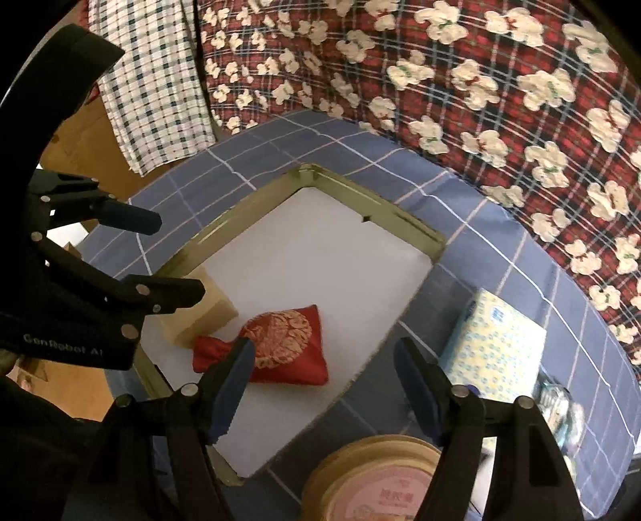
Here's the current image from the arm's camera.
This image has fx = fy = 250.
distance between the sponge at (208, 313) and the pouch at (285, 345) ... 2.6 inches.
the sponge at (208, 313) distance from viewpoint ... 7.0 inches.
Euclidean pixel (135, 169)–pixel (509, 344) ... 47.1 inches.
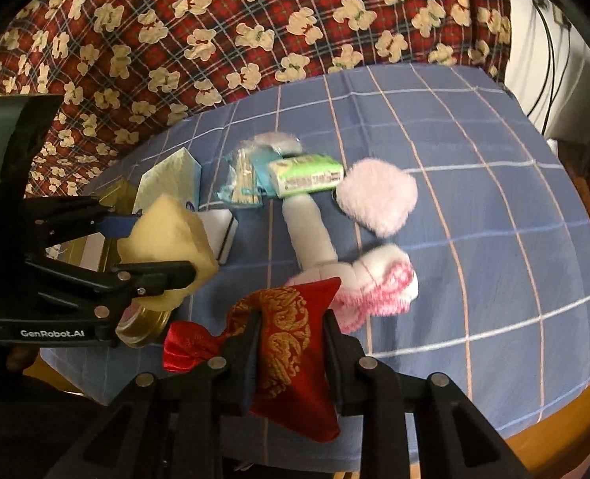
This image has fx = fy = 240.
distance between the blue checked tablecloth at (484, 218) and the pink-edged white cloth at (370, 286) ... 6.2 inches.
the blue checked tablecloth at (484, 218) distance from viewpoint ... 7.7 inches.
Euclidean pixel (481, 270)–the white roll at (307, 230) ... 6.7 inches.
